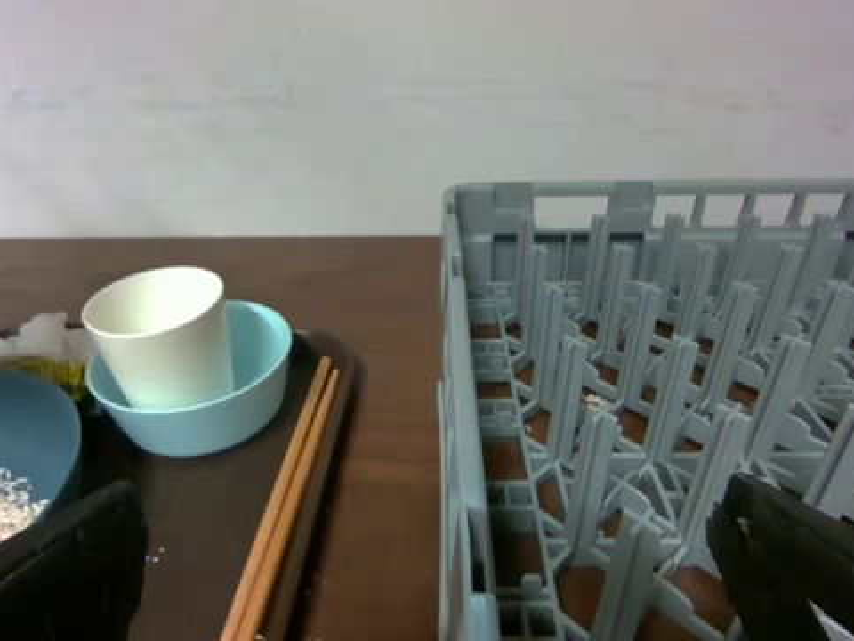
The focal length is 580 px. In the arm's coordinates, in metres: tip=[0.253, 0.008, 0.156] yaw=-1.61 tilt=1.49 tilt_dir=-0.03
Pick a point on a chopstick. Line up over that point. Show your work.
Chopstick: at (269, 522)
Where the gripper would land: below the image
Gap right in the image: about -0.083 m
Gap up in the image: about 0.138 m
Image right, in the arm's axes = (cos(yaw), sin(yaw)) = (cos(-1.61), sin(-1.61)) = (-0.039, -0.999)
Image up, in the arm's axes = (-sin(yaw), cos(yaw)) = (0.999, -0.039)
Move = gap right * image right + gap up * image up = -0.083 * (-0.039, -0.999) + 0.138 * (0.999, -0.039) = (0.141, 0.078) m
Target = tip + move = (0.253, 0.008) + (0.141, 0.078) = (0.394, 0.086) m
Length of the move = sqrt(0.141^2 + 0.078^2) = 0.161 m
Lined up before the move (within 0.02 m)? 0.161 >= 0.02, so no
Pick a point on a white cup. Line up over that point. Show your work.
White cup: at (143, 301)
Where the gripper would land: below the image
Gap right in the image: about -0.170 m
Gap up in the image: about 0.236 m
Image right, in the arm's axes = (cos(yaw), sin(yaw)) = (cos(-1.61), sin(-1.61)) = (-0.039, -0.999)
Image up, in the arm's axes = (-sin(yaw), cos(yaw)) = (0.999, -0.039)
Move = gap right * image right + gap up * image up = -0.170 * (-0.039, -0.999) + 0.236 * (0.999, -0.039) = (0.242, 0.161) m
Target = tip + move = (0.253, 0.008) + (0.242, 0.161) = (0.495, 0.169) m
Length of the move = sqrt(0.242^2 + 0.161^2) = 0.291 m
Lined up before the move (within 0.02 m)? 0.291 >= 0.02, so no
